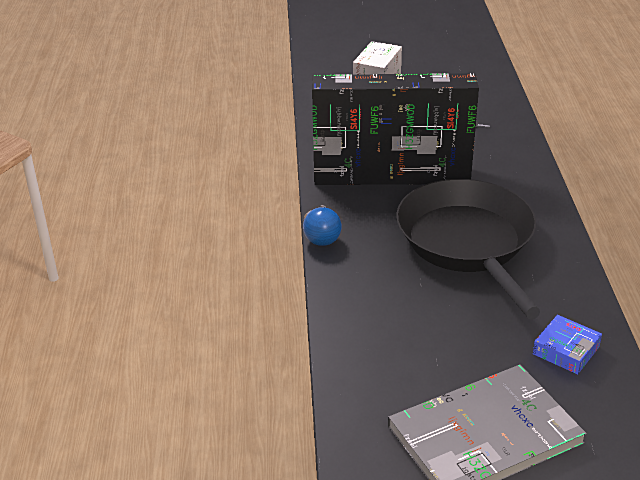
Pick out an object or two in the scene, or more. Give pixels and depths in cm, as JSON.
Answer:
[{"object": "ball", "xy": [322, 226], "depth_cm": 171.5}, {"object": "pan", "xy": [469, 229], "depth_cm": 178.4}]

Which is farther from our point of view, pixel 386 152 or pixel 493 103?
pixel 493 103

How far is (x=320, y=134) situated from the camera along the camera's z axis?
184.4 cm

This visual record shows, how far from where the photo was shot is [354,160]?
187.7 centimetres

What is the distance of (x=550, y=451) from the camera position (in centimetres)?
136.3

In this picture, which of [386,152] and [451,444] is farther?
[386,152]

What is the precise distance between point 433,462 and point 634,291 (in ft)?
5.66

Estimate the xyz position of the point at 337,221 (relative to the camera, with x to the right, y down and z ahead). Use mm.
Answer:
(30, -32, 1729)

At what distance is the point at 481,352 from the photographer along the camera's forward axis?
5.045ft

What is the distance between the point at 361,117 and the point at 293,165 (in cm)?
163.7

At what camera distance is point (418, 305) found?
162.8 cm

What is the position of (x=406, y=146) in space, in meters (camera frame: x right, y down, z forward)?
(0.159, -0.172, 1.858)

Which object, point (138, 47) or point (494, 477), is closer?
point (494, 477)

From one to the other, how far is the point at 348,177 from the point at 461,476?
732mm

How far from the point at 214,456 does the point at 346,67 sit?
0.97 meters

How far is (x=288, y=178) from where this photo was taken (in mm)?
3386

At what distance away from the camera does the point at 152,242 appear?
3112 millimetres

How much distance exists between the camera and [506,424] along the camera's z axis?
1393 millimetres
